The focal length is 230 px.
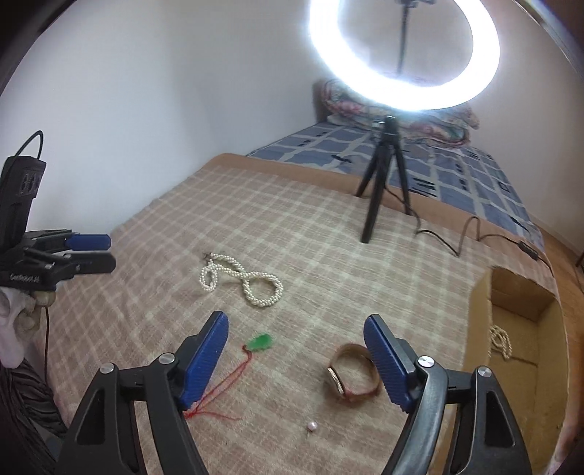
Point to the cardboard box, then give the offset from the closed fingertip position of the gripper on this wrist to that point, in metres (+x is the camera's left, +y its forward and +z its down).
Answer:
(478, 329), offset (-0.207, 0.049, 0.048)

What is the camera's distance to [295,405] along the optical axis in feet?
0.599

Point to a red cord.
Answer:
(248,359)

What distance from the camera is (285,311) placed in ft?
0.859

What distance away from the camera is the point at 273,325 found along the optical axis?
0.819ft

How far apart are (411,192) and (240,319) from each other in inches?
17.36

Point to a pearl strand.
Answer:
(501, 340)

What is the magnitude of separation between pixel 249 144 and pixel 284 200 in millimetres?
417

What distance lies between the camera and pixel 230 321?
25.5 centimetres

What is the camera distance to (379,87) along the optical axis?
231 millimetres

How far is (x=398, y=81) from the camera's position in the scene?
21.0 cm

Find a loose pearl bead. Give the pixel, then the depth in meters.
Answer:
(311, 426), 0.163 meters

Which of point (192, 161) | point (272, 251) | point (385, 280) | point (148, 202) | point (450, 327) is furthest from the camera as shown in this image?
point (192, 161)

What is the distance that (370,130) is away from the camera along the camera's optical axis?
35.18 inches

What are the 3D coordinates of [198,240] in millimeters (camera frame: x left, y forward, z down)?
(162, 359, -23)

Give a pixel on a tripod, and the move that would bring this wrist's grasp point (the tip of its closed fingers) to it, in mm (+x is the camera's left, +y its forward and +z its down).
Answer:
[381,166], offset (-133, 177, -171)

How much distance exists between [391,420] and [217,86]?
789 millimetres

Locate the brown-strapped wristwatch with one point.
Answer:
(350, 380)

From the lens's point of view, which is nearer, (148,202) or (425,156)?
(148,202)

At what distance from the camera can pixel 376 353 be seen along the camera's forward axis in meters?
0.091

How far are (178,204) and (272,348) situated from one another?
1.284ft

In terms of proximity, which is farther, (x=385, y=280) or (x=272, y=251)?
(x=272, y=251)

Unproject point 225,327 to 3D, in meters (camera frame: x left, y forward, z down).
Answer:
(0.035, 0.107, 0.037)
